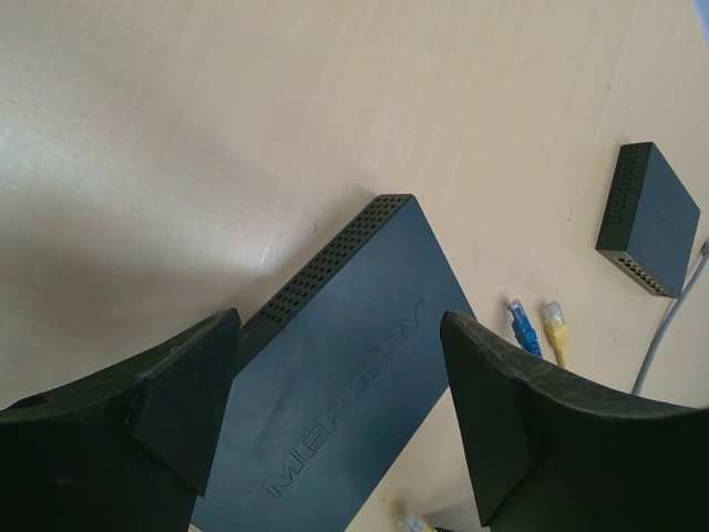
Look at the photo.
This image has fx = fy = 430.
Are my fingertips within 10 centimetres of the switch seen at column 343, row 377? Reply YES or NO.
YES
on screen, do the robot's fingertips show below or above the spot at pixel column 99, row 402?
above
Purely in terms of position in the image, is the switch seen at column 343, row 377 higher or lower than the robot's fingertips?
lower
